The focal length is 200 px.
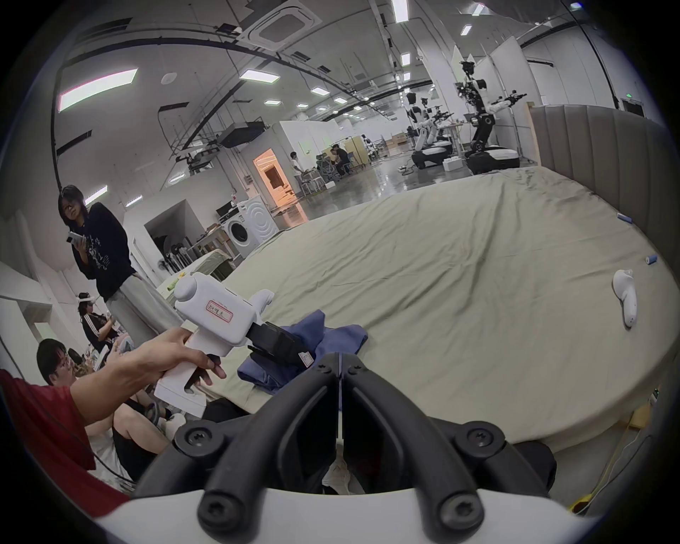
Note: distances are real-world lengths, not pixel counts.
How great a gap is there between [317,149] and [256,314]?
8285 millimetres

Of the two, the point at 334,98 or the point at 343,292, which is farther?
the point at 334,98

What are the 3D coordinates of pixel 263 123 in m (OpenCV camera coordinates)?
(-2.880, -5.624, 5.924)

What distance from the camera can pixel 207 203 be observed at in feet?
20.315

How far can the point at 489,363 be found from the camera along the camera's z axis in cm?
21.9

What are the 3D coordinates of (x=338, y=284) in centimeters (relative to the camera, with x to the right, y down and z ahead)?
(-0.5, 3.2, 55.7)

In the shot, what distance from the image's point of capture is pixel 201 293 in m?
0.208

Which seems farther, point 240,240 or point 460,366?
point 240,240

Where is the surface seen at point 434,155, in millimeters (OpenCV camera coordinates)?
(1782, -2212, 3138)

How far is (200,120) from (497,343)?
7.810 m

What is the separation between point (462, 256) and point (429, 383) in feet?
1.033

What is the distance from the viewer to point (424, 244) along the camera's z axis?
536mm

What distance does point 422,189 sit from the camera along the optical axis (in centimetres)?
96.8

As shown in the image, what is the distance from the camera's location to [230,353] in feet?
1.595

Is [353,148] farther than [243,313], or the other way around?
[353,148]

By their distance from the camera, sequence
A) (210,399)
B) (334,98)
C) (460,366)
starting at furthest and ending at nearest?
(334,98), (210,399), (460,366)

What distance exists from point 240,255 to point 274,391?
348.1 centimetres

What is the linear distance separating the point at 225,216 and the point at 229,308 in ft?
10.553

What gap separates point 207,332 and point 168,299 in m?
1.703

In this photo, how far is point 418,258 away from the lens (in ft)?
1.629

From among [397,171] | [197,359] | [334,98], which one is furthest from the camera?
[334,98]

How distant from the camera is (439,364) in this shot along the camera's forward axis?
0.260 m

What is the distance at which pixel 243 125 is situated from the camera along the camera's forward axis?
5132 millimetres
